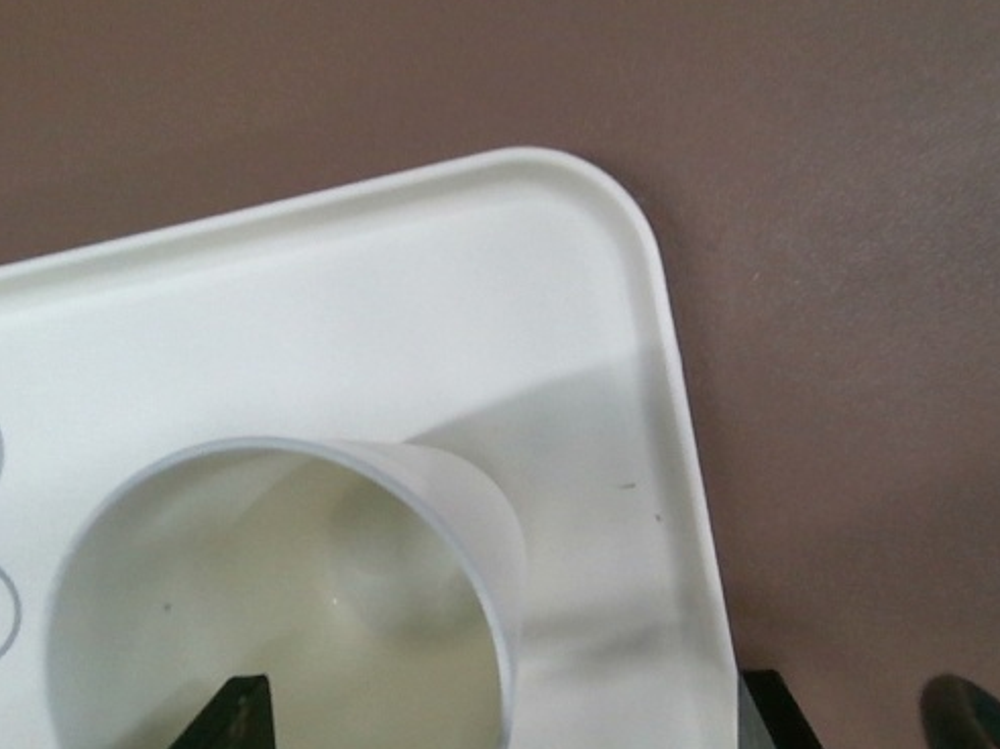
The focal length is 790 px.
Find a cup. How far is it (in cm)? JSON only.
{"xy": [351, 572], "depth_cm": 20.1}
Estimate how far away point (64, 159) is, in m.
0.211
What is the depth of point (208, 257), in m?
0.205
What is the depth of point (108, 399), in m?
0.211
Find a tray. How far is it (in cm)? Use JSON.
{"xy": [473, 308], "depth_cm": 19.8}
